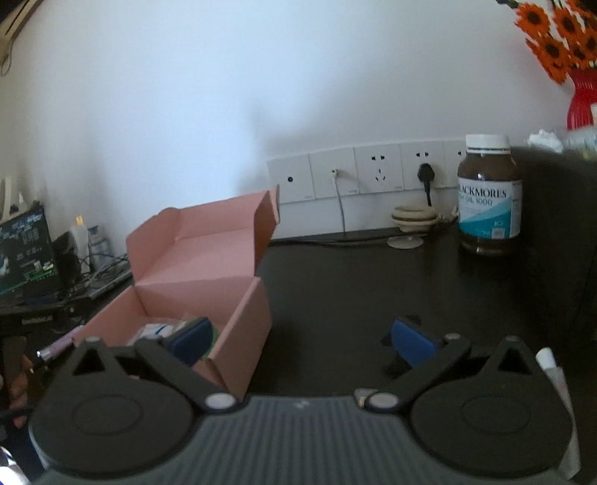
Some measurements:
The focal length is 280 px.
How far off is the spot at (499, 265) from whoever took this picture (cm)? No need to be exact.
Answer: 29 cm.
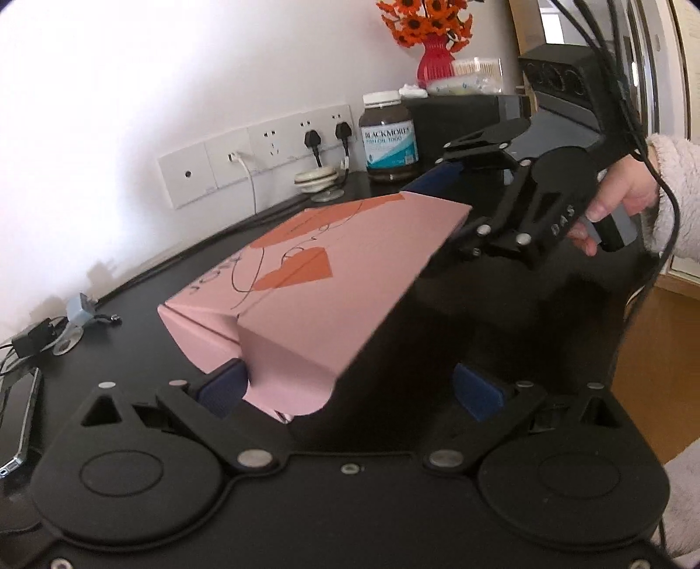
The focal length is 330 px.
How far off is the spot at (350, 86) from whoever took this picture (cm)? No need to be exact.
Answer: 63 cm.
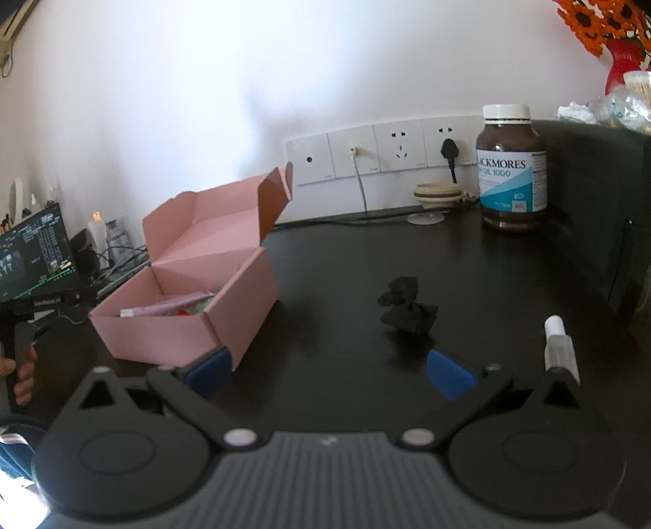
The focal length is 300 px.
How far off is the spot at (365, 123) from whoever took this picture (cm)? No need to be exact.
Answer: 48 cm.
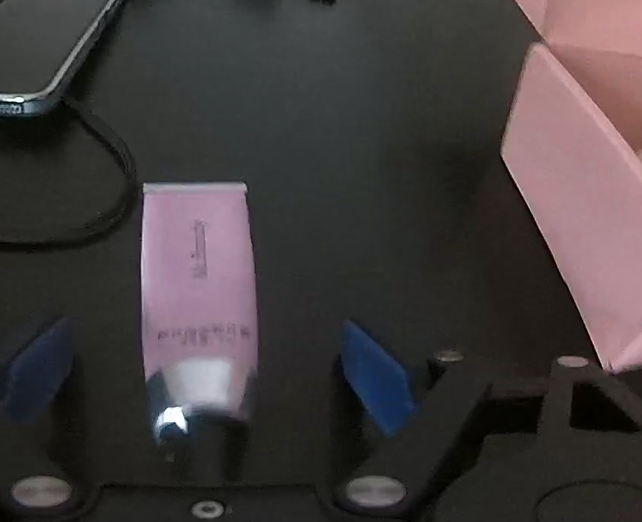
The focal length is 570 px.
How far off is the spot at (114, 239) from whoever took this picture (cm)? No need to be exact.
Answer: 19 cm.
